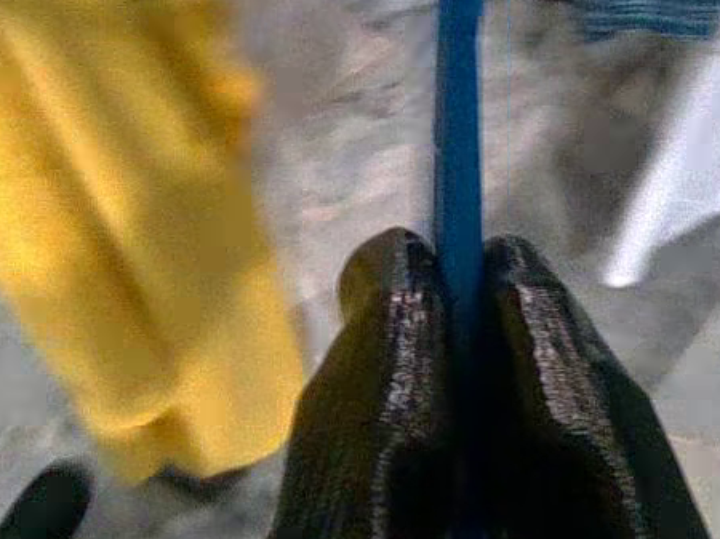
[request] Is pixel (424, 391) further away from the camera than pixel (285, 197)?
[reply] No
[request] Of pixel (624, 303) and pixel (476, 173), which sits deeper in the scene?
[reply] The more distant is pixel (624, 303).
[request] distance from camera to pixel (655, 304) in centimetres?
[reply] I'd estimate 81.3 centimetres.
